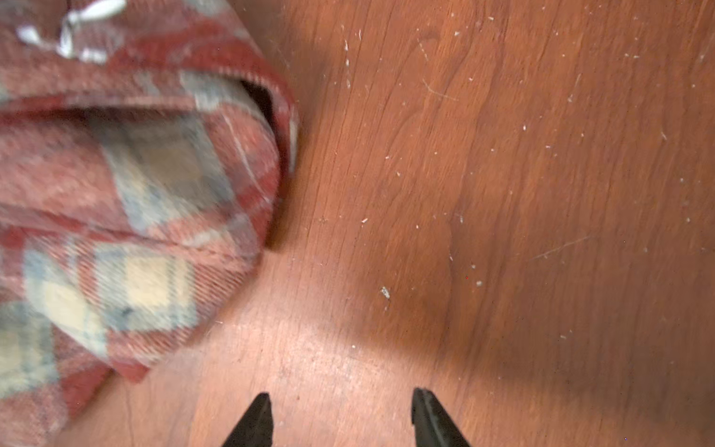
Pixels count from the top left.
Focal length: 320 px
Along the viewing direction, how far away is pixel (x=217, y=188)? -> 151 millimeters
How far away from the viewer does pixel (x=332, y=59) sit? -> 170 millimeters
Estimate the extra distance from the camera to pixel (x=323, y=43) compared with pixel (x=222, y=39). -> 30 millimeters
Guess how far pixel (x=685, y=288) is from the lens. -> 149 millimeters
